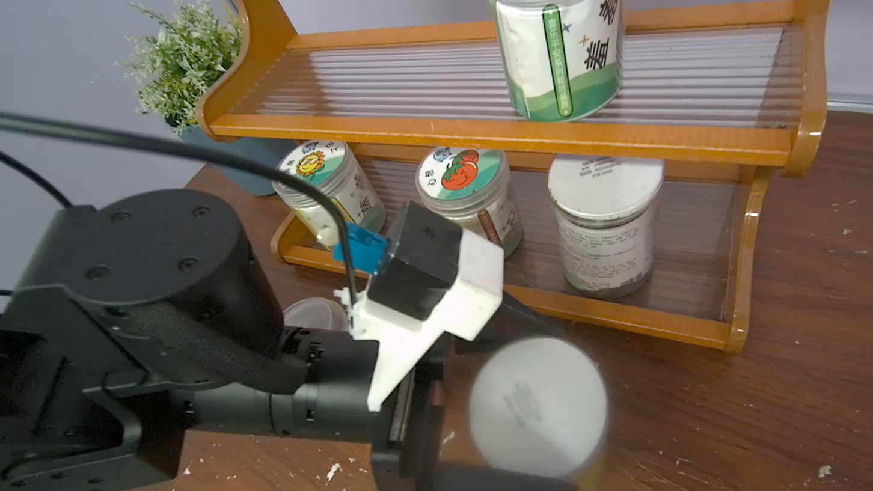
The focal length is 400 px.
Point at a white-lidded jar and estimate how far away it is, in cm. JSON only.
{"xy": [537, 417], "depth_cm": 23.9}
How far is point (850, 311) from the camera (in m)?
0.328
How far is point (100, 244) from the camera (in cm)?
14.7
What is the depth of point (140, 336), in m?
0.149
